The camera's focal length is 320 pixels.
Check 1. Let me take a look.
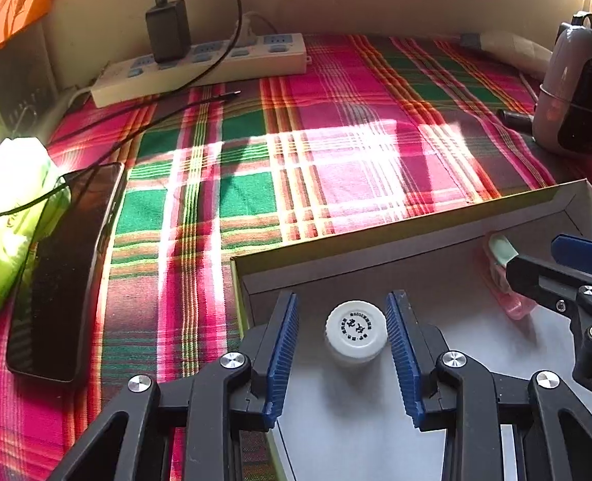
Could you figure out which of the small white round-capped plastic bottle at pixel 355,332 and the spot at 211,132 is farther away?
the spot at 211,132
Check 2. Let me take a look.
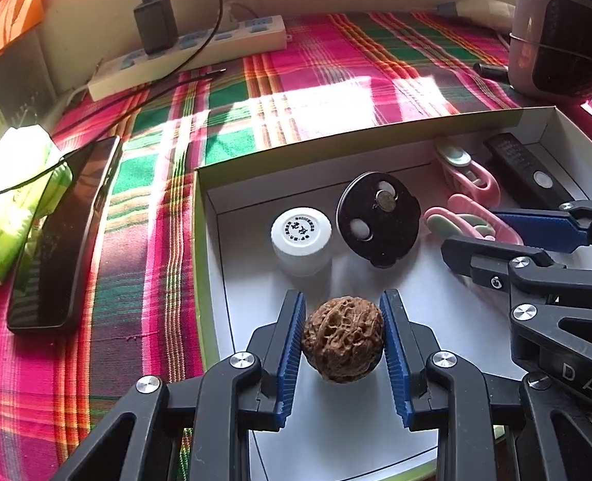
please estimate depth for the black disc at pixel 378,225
13.6 cm
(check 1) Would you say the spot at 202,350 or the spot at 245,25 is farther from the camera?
the spot at 245,25
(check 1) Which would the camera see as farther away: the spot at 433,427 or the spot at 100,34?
the spot at 100,34
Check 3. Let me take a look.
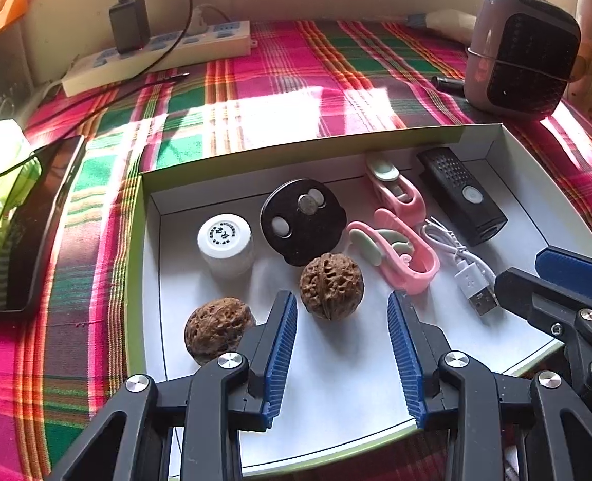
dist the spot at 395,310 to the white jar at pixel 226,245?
8.3 cm
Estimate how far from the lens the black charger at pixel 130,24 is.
27.5 cm
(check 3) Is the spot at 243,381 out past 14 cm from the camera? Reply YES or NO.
NO
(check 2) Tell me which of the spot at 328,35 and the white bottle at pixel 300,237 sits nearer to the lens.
the white bottle at pixel 300,237
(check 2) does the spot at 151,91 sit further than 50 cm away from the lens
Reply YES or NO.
NO
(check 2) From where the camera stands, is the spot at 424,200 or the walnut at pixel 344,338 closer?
the walnut at pixel 344,338
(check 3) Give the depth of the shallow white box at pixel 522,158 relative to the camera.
17.1 cm
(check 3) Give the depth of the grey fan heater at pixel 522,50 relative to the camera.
18.7 cm
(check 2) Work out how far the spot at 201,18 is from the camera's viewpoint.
36.4 cm
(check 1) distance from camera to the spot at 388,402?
12.5 cm
